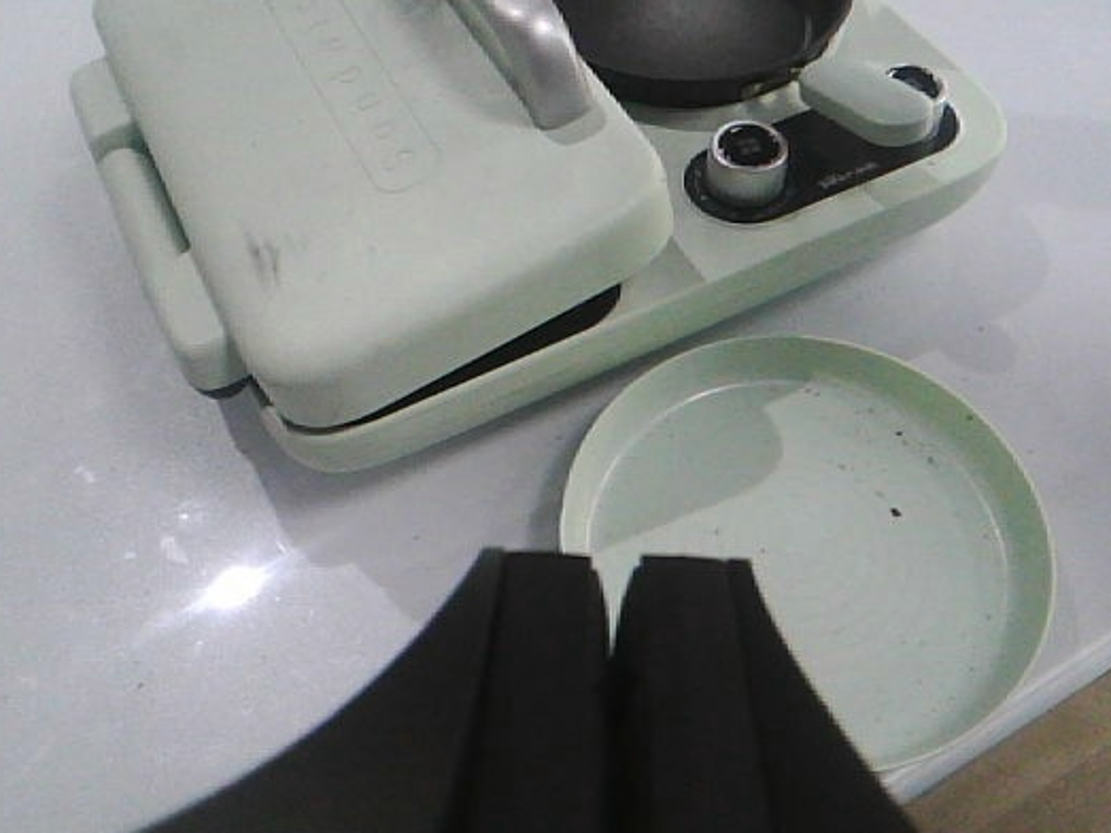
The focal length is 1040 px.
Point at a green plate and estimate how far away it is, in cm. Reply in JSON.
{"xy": [818, 547], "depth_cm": 40.9}
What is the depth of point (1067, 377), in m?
0.465
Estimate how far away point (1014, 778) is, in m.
1.106
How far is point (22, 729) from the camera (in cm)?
36.9
